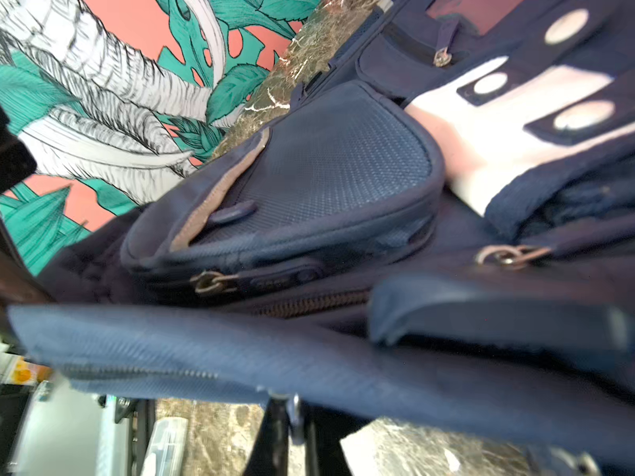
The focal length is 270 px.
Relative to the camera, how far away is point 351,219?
9.2 cm

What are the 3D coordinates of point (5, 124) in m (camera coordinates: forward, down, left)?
(0.100, -0.044, 0.130)

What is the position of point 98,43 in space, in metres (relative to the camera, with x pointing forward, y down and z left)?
(0.433, -0.312, 0.378)

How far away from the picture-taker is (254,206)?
128 mm

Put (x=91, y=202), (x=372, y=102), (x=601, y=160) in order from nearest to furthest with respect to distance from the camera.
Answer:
(x=601, y=160) < (x=372, y=102) < (x=91, y=202)

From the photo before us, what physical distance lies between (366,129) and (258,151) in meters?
0.082

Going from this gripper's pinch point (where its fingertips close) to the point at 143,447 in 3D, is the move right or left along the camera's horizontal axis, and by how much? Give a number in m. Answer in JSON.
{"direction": "left", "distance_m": 0.197}

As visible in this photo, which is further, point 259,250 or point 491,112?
point 491,112

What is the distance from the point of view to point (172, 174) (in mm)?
588

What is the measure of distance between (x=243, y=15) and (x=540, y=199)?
2.071ft

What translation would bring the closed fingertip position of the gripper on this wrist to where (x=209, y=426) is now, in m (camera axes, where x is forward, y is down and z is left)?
(0.152, 0.117, 0.097)

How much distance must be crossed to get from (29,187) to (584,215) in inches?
29.05

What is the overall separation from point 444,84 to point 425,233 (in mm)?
102

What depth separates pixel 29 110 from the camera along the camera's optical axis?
42.1 centimetres

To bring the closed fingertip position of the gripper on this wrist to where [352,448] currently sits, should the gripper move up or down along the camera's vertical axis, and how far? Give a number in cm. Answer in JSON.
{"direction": "down", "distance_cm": 7.2}

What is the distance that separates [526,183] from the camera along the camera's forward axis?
0.087 metres

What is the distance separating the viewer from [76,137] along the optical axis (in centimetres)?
47.0

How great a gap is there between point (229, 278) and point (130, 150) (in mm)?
587

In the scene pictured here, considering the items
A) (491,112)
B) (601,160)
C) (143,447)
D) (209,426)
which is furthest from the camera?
(143,447)

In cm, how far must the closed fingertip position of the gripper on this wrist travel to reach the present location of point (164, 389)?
4.3

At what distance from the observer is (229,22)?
518mm

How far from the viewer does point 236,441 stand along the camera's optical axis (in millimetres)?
220

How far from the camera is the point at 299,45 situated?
0.511 metres

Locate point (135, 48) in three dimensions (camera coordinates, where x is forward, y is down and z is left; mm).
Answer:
(461, -320, 330)

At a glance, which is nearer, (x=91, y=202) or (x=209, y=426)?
(x=209, y=426)

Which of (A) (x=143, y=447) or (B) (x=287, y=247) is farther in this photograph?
(A) (x=143, y=447)

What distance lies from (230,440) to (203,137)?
55.4 centimetres
